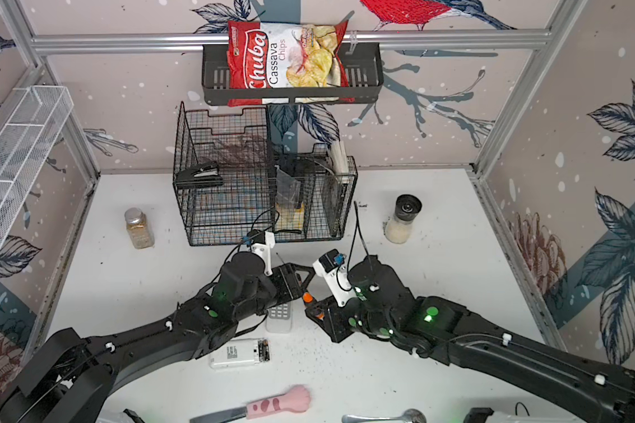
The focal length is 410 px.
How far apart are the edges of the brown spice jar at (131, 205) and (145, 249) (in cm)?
12.6
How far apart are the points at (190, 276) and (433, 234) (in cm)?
64.8
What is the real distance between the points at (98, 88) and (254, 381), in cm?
81.9
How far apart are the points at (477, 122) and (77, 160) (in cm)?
116.3
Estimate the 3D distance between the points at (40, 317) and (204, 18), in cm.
81.3
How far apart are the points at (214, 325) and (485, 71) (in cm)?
91.9
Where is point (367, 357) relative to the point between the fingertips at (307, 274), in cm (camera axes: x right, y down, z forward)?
13.5, 19.0, 5.9
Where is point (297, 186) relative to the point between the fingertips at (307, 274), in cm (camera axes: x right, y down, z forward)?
-0.7, -18.3, 17.0
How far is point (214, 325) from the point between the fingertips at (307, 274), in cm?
25.7
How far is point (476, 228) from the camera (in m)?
1.098
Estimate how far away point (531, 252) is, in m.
1.047
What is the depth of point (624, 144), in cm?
75.8
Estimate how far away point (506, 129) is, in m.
1.139
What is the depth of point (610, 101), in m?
0.783
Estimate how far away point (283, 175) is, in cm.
98.8
